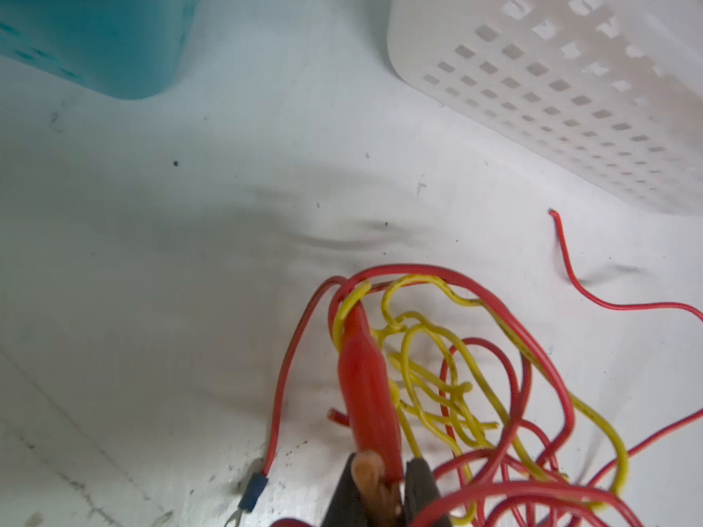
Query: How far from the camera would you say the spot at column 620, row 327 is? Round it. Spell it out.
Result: Nineteen centimetres
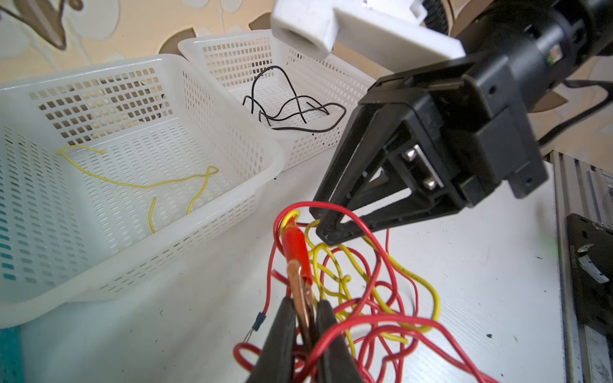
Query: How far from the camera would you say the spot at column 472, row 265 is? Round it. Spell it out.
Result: Thirty-one centimetres
